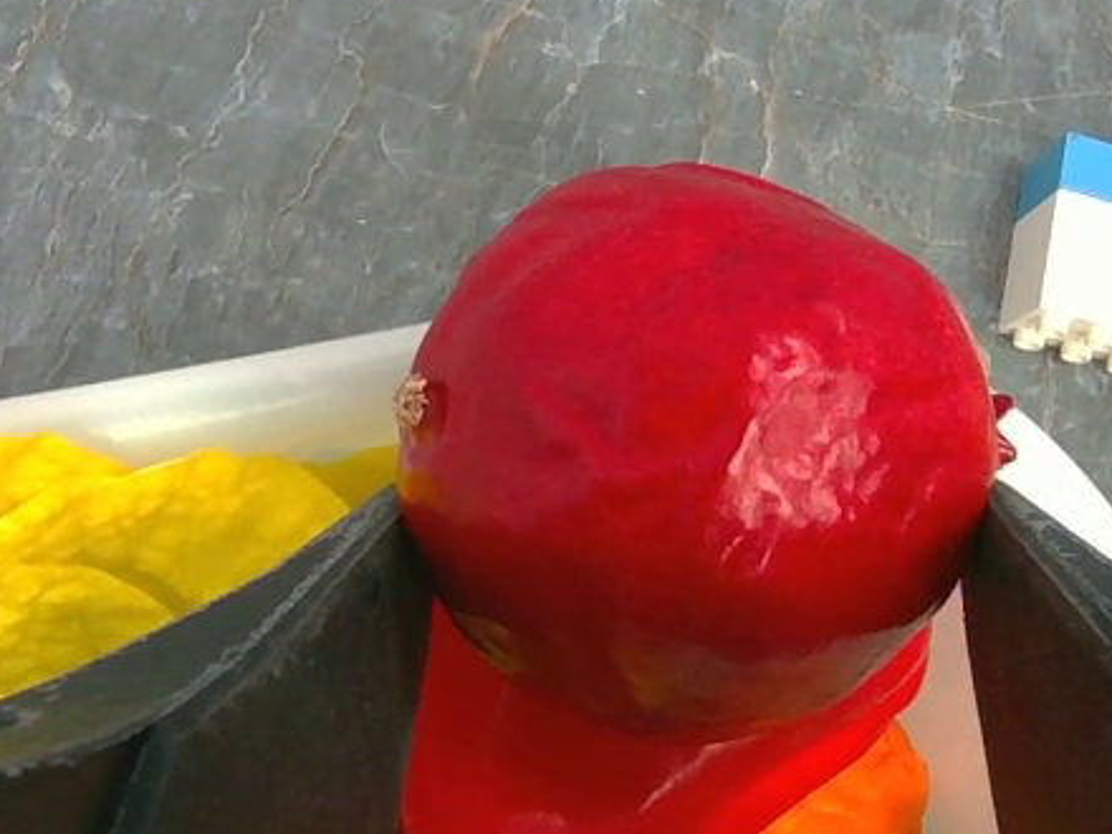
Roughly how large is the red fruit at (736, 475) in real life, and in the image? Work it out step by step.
Real span ≈ 6.7 cm
Edges: (432, 323), (954, 584)
Span in pixels = √((954 - 432)² + (584 - 323)²) = 584 px
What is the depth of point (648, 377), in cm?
10.9
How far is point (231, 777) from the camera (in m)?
0.077
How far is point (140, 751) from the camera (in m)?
0.068
